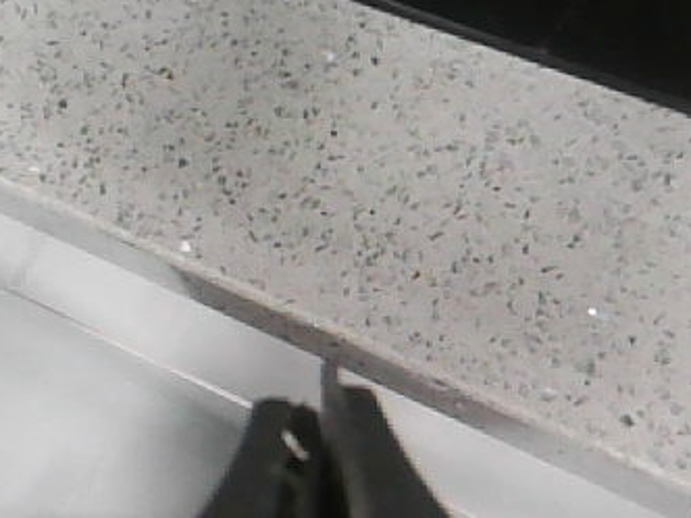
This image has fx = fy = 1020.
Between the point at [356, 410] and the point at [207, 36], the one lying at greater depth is the point at [207, 36].
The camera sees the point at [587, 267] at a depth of 24.8 cm.
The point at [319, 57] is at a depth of 27.2 cm.
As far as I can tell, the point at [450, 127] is 26.2 cm from the camera.
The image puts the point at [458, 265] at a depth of 25.1 cm.
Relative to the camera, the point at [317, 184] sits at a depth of 26.1 cm.
